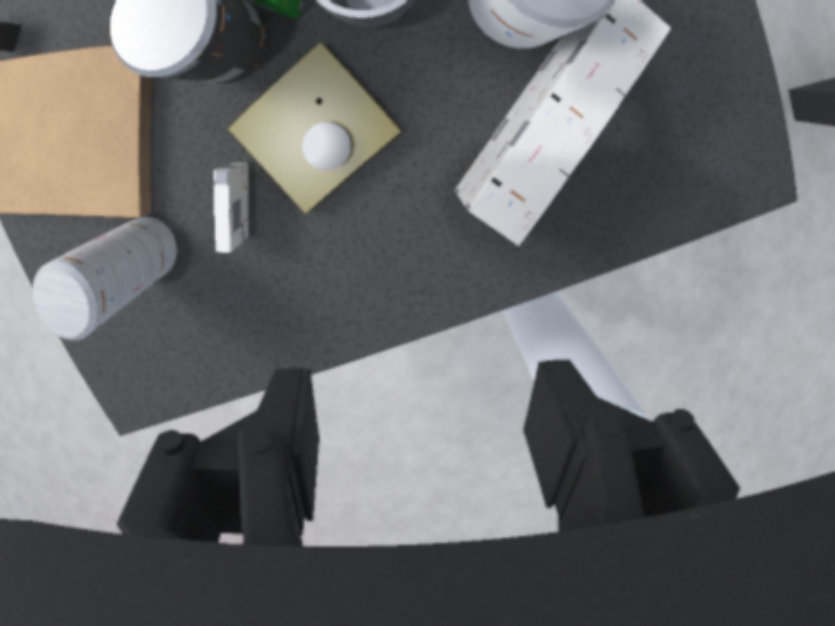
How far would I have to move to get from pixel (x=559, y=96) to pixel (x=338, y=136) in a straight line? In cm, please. 15
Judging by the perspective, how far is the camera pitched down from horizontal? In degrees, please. 68
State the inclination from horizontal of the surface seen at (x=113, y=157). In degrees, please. 0
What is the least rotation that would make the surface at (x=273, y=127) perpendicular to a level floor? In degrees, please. 90
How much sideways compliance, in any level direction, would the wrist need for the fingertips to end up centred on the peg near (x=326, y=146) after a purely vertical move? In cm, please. 7
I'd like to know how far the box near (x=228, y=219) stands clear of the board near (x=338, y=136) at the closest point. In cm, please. 1
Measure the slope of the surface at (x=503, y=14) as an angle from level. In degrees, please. 90
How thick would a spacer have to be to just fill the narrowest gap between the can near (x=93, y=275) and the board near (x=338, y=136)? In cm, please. 10
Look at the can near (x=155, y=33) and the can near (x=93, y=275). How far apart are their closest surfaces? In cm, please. 12
